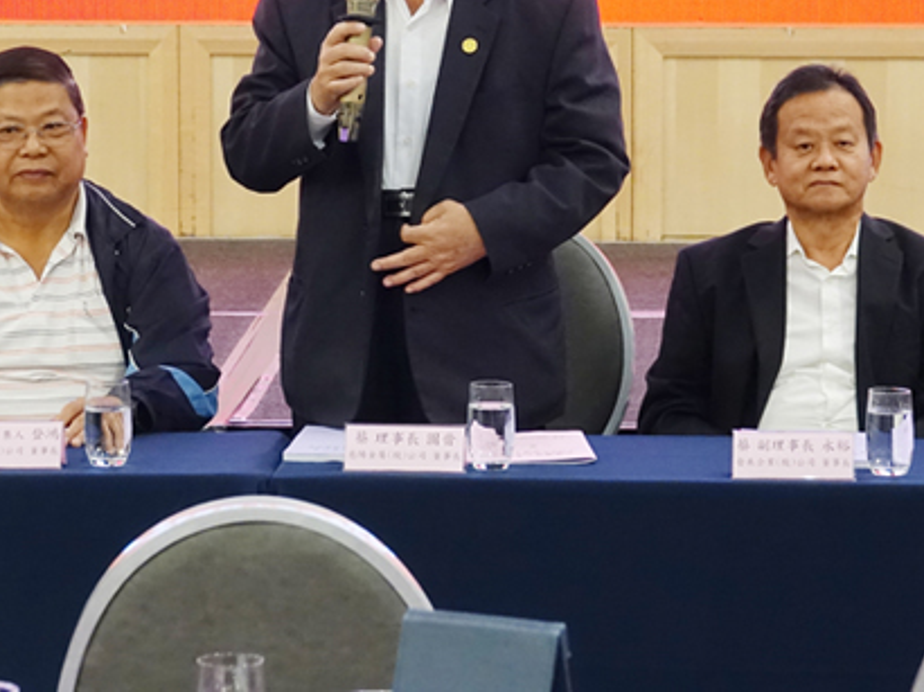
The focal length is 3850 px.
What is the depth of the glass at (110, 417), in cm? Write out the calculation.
Edge pixels: (108, 380), (108, 467)
Real size ≈ 12.1 cm
Size in the image = 467 - 380 = 87 px
Distance from the camera = focal length × real size / size in the image = 3850 × 12.1 / 87 = 535.5 cm
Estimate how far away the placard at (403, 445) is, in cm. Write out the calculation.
Edge pixels: (344, 447), (464, 449)
Real size ≈ 16.7 cm
Size in the image = √((464 - 344)² + (449 - 447)²) = 120 px
Distance from the camera = focal length × real size / size in the image = 3850 × 16.7 / 120 = 535.8 cm
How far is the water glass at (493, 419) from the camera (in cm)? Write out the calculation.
Edge pixels: (490, 379), (490, 470)
Real size ≈ 12.7 cm
Size in the image = 470 - 379 = 91 px
Distance from the camera = focal length × real size / size in the image = 3850 × 12.7 / 91 = 537.3 cm
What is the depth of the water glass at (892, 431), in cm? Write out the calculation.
Edge pixels: (889, 386), (889, 476)
Real size ≈ 12.5 cm
Size in the image = 476 - 386 = 90 px
Distance from the camera = focal length × real size / size in the image = 3850 × 12.5 / 90 = 534.7 cm
